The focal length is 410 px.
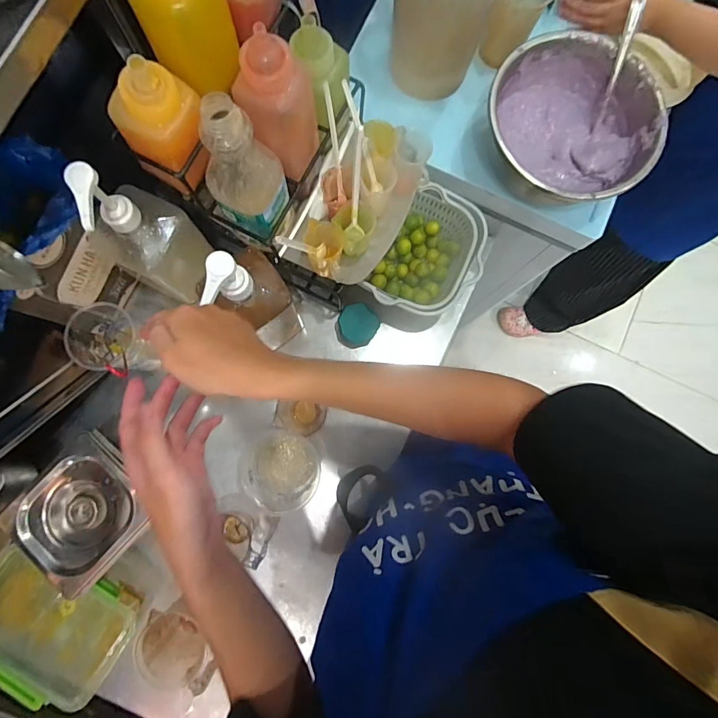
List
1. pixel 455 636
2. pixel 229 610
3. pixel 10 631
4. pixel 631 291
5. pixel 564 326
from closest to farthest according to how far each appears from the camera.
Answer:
pixel 455 636
pixel 229 610
pixel 10 631
pixel 631 291
pixel 564 326

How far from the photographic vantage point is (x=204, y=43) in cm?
42.8

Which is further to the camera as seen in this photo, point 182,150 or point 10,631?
point 10,631

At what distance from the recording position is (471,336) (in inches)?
58.04

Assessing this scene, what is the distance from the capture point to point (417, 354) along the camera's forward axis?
75.6 centimetres

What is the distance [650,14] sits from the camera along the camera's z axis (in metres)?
0.692

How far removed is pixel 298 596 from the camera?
0.658m

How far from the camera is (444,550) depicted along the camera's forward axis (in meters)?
0.386

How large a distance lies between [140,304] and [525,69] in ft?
2.455

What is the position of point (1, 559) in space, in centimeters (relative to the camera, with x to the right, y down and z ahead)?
(-51.2, 28.8, 59.4)

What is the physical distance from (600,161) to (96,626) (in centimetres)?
106.8

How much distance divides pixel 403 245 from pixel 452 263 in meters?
0.087

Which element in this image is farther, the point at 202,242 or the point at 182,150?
the point at 202,242

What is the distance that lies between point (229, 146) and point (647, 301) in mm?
1536

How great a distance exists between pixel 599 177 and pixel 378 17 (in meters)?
0.489

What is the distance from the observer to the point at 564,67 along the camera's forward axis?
0.682 metres

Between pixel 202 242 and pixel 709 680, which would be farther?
pixel 202 242

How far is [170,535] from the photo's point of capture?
320 millimetres

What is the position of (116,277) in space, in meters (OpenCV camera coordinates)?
(-0.383, -0.128, 0.654)

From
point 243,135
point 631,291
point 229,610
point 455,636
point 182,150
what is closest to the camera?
point 455,636

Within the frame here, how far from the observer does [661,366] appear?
4.951 ft

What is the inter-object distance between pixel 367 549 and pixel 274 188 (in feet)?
1.410

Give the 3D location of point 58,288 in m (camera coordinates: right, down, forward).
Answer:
(-0.404, -0.095, 0.557)
